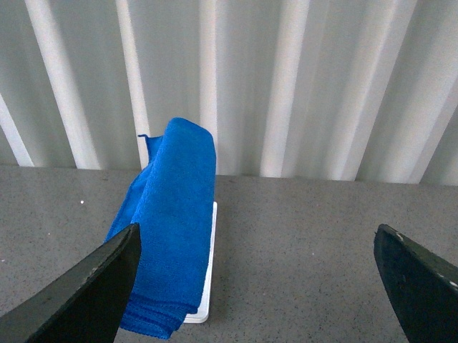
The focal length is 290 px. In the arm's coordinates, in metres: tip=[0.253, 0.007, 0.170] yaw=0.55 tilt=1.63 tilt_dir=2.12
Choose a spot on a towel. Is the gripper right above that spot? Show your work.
Towel: pixel (172, 215)
Spot straight below the gripper: below the image
Offset right in the image ≈ -0.067 m
Offset up in the image ≈ 0.176 m
Image right, in the arm's axes = (cos(yaw), sin(yaw)) = (cos(0.55), sin(0.55)) = (0.853, 0.523)
Image up, in the arm's axes = (-sin(yaw), cos(yaw)) = (-0.523, 0.853)
Move = offset right × image right + offset up × image up = -0.067 × (0.853, 0.523) + 0.176 × (-0.523, 0.853) = (-0.149, 0.115) m
Target = tip + move = (0.253, 0.007) + (-0.149, 0.115) = (0.104, 0.122) m
Distance to move = √((-0.149)² + 0.115²) = 0.188 m
Lined up (within 0.02 m)? 0.188 ≥ 0.02, so no
